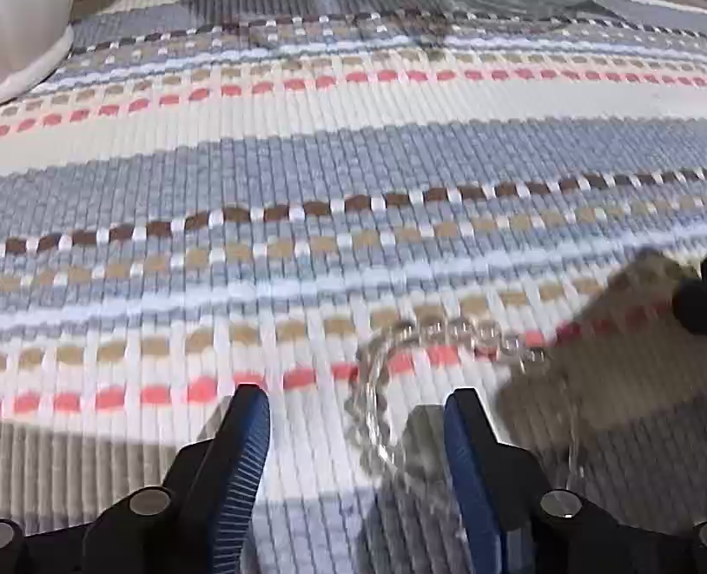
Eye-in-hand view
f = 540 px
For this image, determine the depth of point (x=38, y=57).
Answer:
0.197 m
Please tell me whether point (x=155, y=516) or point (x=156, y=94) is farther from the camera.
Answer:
point (x=156, y=94)
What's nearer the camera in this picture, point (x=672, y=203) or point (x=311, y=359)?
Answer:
point (x=311, y=359)
